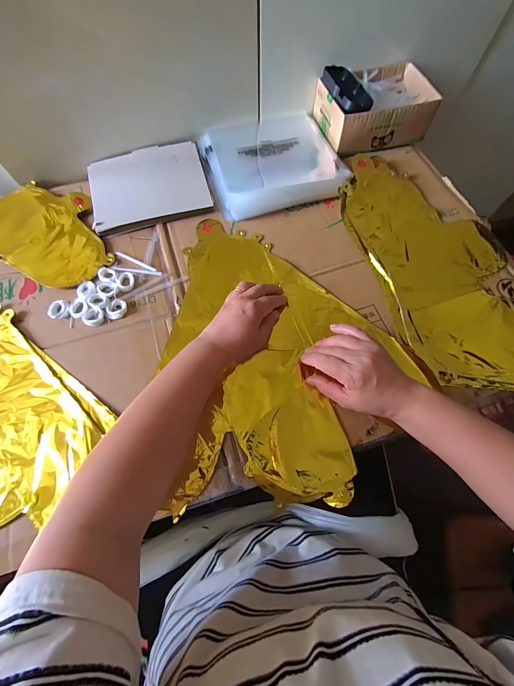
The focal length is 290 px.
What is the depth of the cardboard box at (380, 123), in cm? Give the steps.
Edge pixels: (313, 106), (439, 106)
Real size ≈ 23.7 cm
Size in pixels = 439 - 313 = 126 px
Distance from the camera = focal length × real size / size in pixels = 290 × 23.7 / 126 = 54.5 cm
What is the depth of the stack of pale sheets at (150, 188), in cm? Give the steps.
Edge pixels: (91, 201), (204, 172)
Real size ≈ 20.1 cm
Size in pixels = √((204 - 91)² + (201 - 172)²) = 117 px
Distance from the camera = focal length × real size / size in pixels = 290 × 20.1 / 117 = 49.8 cm
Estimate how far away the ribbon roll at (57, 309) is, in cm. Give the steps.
Edge pixels: (47, 312), (69, 312)
Real size ≈ 3.3 cm
Size in pixels = 69 - 47 = 22 px
Distance from the camera = focal length × real size / size in pixels = 290 × 3.3 / 22 = 43.5 cm
